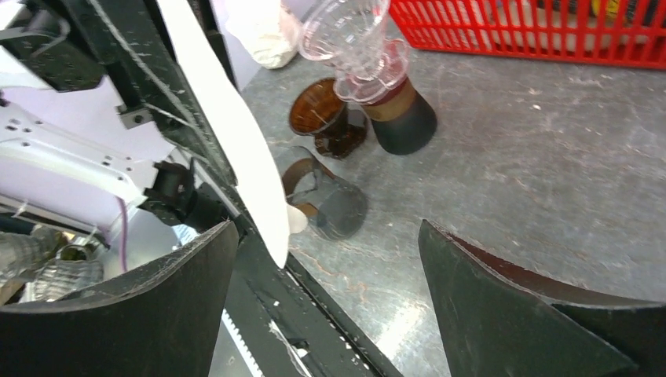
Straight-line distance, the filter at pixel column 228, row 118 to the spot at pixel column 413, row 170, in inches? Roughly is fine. I get 14 in.
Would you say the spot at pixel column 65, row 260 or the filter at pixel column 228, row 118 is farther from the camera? The spot at pixel column 65, row 260 lies farther out.
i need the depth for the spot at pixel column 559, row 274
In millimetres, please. It's 331 mm away.
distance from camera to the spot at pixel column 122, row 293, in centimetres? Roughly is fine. Roughly 7 cm from the viewpoint.
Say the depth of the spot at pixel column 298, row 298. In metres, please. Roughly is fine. It's roughly 0.47 m from the lens.
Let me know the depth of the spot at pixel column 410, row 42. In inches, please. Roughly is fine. Looks like 22 in.
